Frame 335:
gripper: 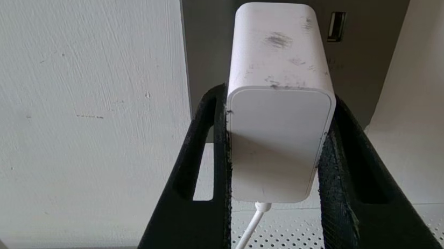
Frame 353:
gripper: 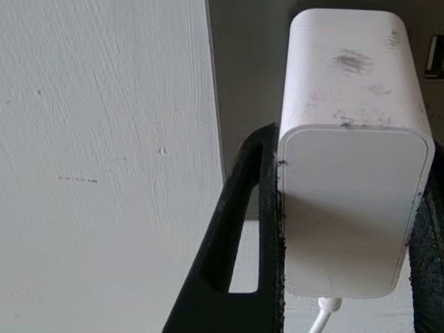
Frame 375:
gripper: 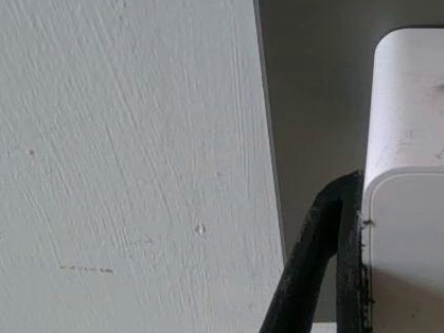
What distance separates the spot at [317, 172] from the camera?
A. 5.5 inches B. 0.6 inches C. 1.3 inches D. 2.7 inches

A.

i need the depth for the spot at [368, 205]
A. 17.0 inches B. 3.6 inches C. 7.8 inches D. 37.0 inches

B.

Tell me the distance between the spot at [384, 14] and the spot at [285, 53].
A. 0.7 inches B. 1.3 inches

A.

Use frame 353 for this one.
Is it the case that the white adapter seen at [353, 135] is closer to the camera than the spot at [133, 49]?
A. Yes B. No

A.

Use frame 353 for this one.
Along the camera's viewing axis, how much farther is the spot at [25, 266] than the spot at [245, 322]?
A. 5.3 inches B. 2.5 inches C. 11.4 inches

A.

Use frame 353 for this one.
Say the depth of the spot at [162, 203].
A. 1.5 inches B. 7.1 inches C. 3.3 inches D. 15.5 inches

B.

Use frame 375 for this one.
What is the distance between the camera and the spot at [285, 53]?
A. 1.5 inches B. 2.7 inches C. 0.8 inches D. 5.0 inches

D.

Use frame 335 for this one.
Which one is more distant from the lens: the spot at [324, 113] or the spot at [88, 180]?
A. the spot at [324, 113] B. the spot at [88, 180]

B.

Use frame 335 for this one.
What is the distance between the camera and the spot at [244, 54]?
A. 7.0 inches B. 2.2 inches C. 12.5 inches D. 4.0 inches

D.

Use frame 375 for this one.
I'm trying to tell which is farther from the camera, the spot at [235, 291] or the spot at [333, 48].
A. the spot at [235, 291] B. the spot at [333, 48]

A.

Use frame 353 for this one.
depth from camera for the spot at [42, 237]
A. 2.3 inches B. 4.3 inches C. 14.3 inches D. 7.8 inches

D.

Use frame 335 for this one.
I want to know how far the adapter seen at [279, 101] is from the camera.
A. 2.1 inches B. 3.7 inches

B.

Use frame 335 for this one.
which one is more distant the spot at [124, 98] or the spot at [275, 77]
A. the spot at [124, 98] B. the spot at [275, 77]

A.

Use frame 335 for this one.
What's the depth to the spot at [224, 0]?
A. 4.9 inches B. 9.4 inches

A.

